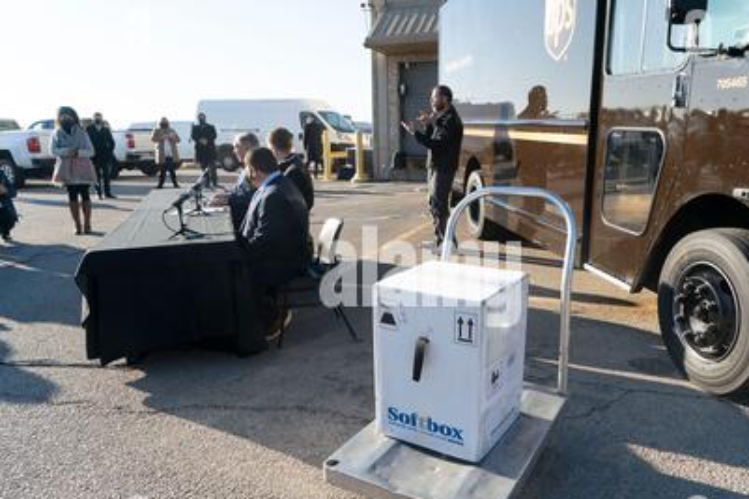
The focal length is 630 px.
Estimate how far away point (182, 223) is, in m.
4.51
